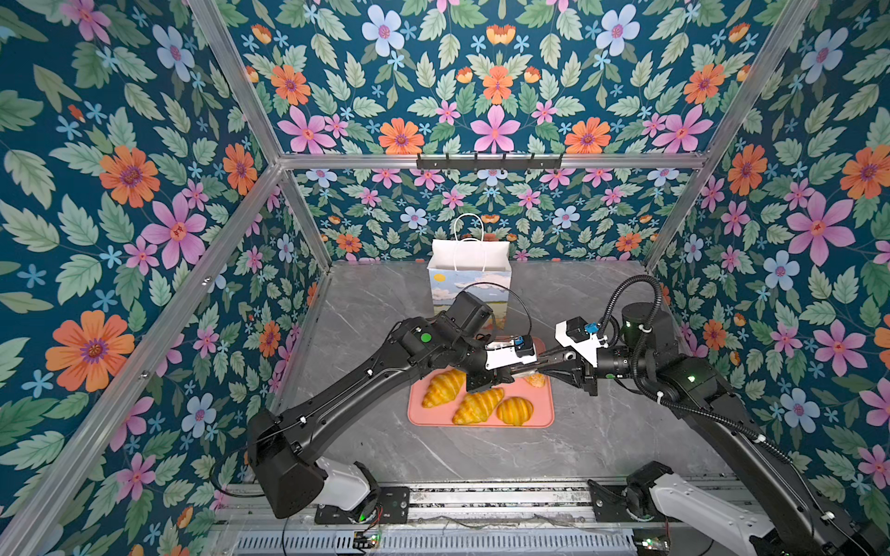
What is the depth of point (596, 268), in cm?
122.1
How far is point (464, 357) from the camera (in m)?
0.585
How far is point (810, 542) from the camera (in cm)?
38.3
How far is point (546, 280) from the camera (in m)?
1.185
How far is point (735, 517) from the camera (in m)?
0.510
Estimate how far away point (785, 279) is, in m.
0.740
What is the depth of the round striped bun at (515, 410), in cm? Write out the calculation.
True span ~ 8.9 cm
Edge pixels: (499, 402), (531, 418)
Span in pixels = sqrt((531 - 499)**2 + (418 - 402)**2) = 36 px
Focal length ~ 340 px
Depth = focal length * true span / span in pixels = 340 * 8.9 / 36 = 84.1 cm
